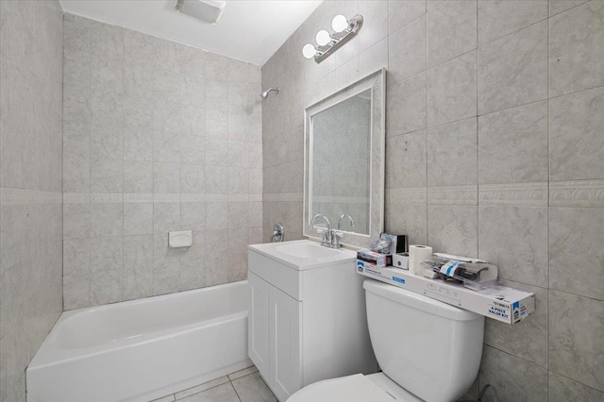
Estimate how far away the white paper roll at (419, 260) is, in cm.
111.1
